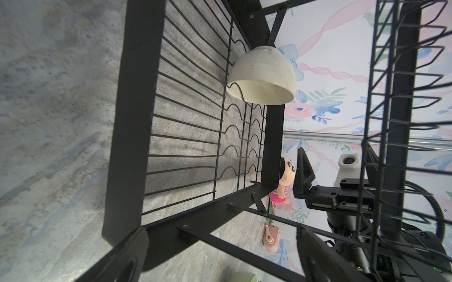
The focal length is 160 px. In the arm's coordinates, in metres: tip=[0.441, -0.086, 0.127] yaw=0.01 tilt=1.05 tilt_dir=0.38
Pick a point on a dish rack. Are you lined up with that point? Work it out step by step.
Dish rack: at (203, 59)
Going straight down, the gripper lands at: (125, 190)
Offset right in the picture ≈ 0.114 m
Offset up in the picture ≈ 0.143 m
Picture right, in the arm's axes = (cos(yaw), sin(yaw)) = (cos(0.01), sin(0.01)) = (1.000, 0.010)
Picture up, in the arm's axes = (-sin(yaw), cos(yaw)) = (-0.010, 1.000)
Move = offset right × picture right + offset up × picture up = 0.114 × (1.000, 0.010) + 0.143 × (-0.010, 1.000) = (0.113, 0.144) m
Target = tip + move = (0.441, -0.086) + (0.113, 0.144) = (0.554, 0.058) m
Distance to move = √(0.113² + 0.144²) = 0.183 m
Lined up (within 0.02 m)? 0.183 ≥ 0.02, so no
